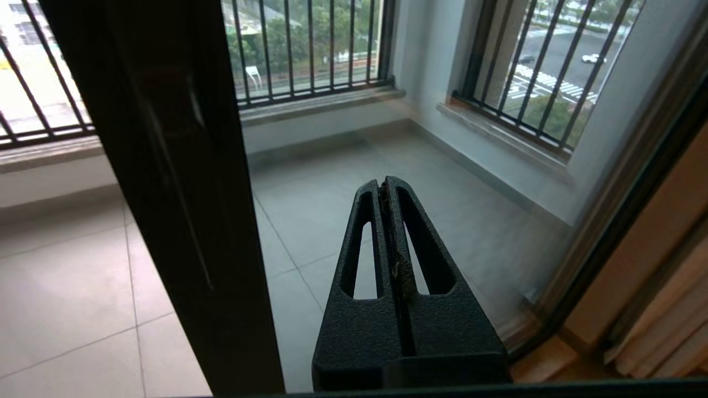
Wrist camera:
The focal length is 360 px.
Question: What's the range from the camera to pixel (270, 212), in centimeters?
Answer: 173.4 centimeters

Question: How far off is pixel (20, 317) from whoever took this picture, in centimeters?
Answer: 121.4 centimeters

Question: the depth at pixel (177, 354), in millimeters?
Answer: 1166 millimeters

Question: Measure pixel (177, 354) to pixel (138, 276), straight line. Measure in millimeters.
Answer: 393 millimeters

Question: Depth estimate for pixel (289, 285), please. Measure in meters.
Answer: 1.439 meters

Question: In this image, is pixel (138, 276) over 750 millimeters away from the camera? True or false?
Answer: true

